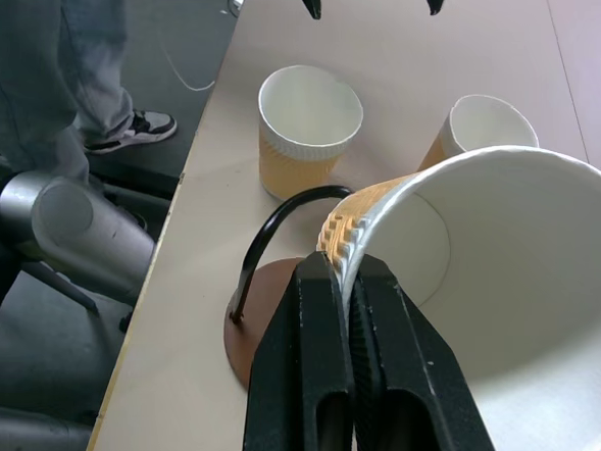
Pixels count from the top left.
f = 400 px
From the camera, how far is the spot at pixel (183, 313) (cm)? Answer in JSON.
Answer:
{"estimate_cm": 27.9}
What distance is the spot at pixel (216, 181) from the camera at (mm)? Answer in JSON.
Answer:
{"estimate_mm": 332}
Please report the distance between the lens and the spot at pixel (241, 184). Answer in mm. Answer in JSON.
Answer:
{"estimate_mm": 336}
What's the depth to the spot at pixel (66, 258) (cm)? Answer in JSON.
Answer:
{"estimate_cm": 39.6}
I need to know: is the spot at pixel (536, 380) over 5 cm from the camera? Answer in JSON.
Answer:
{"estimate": true}
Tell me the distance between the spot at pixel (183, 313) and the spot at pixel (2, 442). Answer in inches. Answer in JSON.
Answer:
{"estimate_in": 8.1}
